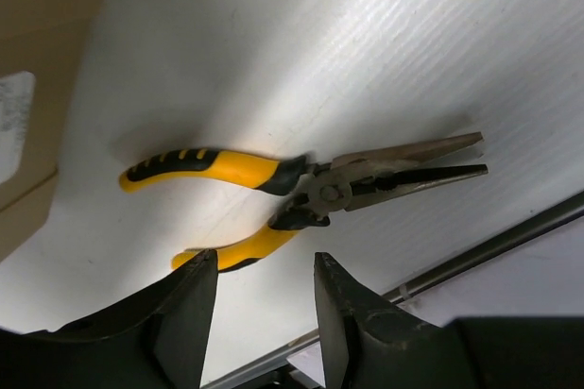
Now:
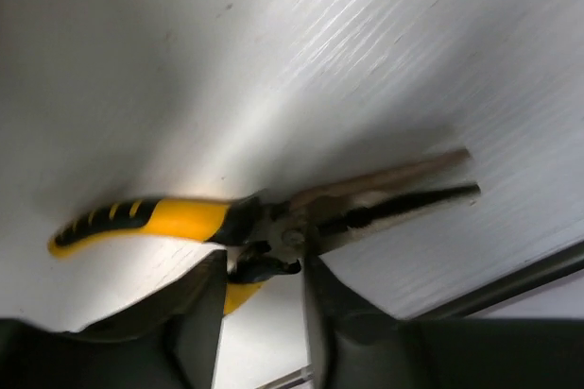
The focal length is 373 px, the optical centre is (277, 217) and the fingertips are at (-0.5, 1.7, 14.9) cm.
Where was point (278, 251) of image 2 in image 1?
[315, 204]
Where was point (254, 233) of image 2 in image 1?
[298, 186]
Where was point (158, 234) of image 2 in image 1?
[218, 179]
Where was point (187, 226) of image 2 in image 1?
[242, 174]
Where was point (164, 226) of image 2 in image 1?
[224, 172]
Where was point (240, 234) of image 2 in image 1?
[286, 186]
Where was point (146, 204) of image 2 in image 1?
[209, 152]
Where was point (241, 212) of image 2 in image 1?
[288, 168]
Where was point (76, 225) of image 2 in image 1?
[148, 163]
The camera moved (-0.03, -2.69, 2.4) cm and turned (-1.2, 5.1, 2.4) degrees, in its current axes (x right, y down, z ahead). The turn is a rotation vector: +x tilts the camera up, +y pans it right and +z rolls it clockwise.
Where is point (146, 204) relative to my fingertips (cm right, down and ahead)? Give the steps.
In image 1: (209, 152)
Lens distortion: small
Without the rotation = (209, 152) rotated by (1.2, -5.1, -2.4) degrees = (171, 146)
Parallax in y = 146 − 204 = -58 px
Pixels from centre = 146 − 217 = -71 px
Depth = (focal length × move down − pixels from centre × move ahead) / parallax = (373 × (-2.69) − (-71) × 2.4) / (-58) = (-1003.37 − (-170.4)) / (-58) = -832.97 / (-58) = 14.4 cm
Right of the camera = (x − centre x) × depth / focal length = (146 − 277) × 14.4 / 373 = -5.1 cm
Down from the camera = (y − centre y) × depth / focal length = (204 − 217) × 14.4 / 373 = -0.5 cm
Offset = (right, down, depth) − fingertips = (-5.1, -0.5, 14.4) − (-0.5, 1.7, 14.9) = (-4.6, -2.2, -0.5) cm
Between the fingers? no
